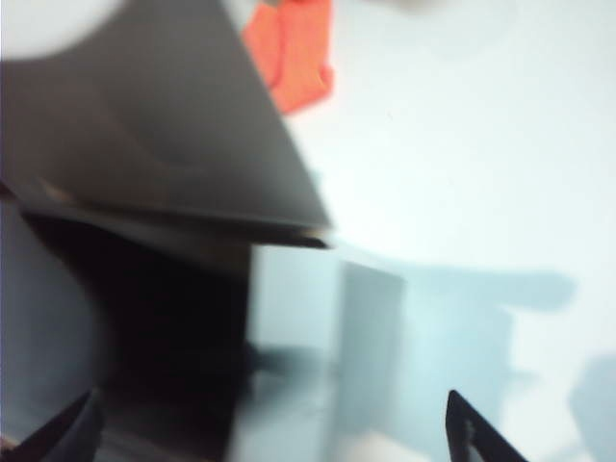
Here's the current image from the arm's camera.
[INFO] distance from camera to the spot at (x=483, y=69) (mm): 369
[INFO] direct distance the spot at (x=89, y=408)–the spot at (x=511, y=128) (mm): 326
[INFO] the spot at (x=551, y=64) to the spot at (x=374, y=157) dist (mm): 151
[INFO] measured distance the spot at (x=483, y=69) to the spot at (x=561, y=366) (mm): 247
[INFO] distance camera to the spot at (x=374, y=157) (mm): 389
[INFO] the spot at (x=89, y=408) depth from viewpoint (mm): 86
